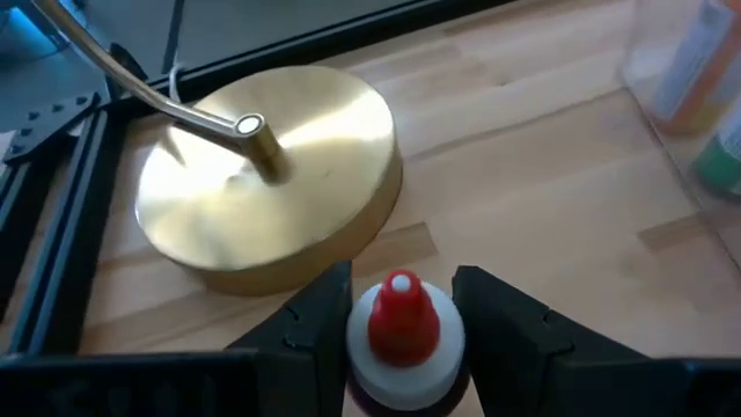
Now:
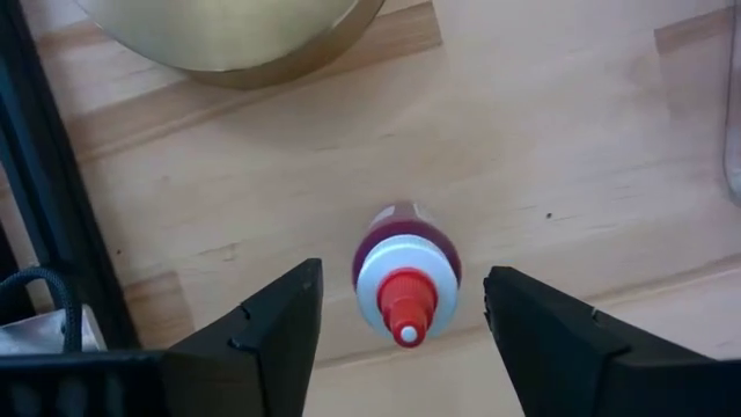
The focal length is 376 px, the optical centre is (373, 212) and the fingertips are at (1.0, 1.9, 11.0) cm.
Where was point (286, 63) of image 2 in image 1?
[287, 264]
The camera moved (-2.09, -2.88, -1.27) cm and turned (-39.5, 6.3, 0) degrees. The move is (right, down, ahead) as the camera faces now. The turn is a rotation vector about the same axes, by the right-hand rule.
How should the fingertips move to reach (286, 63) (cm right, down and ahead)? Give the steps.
In image 1: (287, 264)
Lens distortion: small
Corrected for the turn = (287, 264) rotated by (39.5, -6.3, 0) degrees = (222, -23)
Parallax in y = -23 − 63 = -86 px
Pixels from centre = -23 − 212 = -235 px
Depth = (focal length × move down − pixels from centre × move ahead) / parallax = (376 × (-2.88) − (-235) × (-1.27)) / (-86) = (-1082.88 − 298.45) / (-86) = -1381.33 / (-86) = 16.1 cm
Right of the camera = (x − centre x) × depth / focal length = (286 − 373) × 16.1 / 376 = -3.7 cm
Down from the camera = (y − centre y) × depth / focal length = (63 − 212) × 16.1 / 376 = -6.4 cm
Offset = (right, down, depth) − fingertips = (-3.7, -6.4, 16.1) − (1.0, 1.9, 11.0) = (-4.7, -8.3, 5.1) cm
If I closed now, would that point be between the fingertips? no
